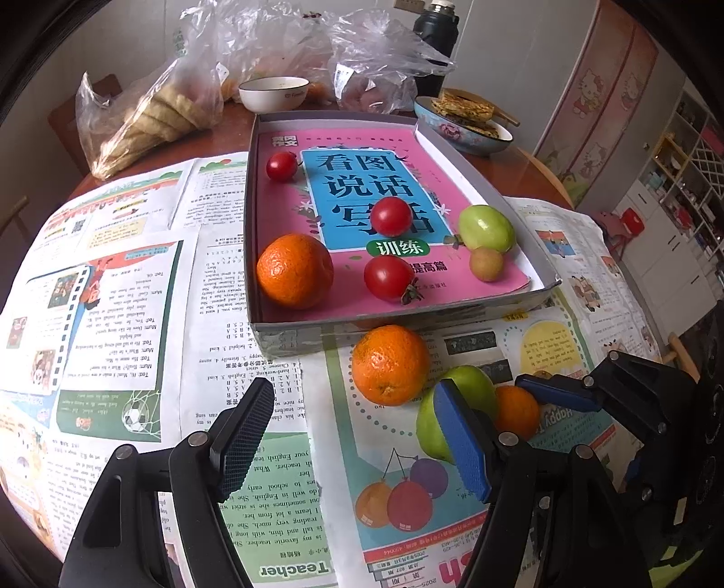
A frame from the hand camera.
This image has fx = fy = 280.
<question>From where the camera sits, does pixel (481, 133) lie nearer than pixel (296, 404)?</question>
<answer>Nope</answer>
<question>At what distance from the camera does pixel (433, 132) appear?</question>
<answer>30.5 centimeters</answer>
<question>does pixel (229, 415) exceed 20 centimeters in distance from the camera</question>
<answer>Nope</answer>
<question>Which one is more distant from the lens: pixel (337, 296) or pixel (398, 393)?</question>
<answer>Pixel (337, 296)</answer>
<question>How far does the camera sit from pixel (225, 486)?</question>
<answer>6.3 centimeters</answer>
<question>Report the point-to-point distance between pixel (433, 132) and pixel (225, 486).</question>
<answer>39.8 centimeters</answer>
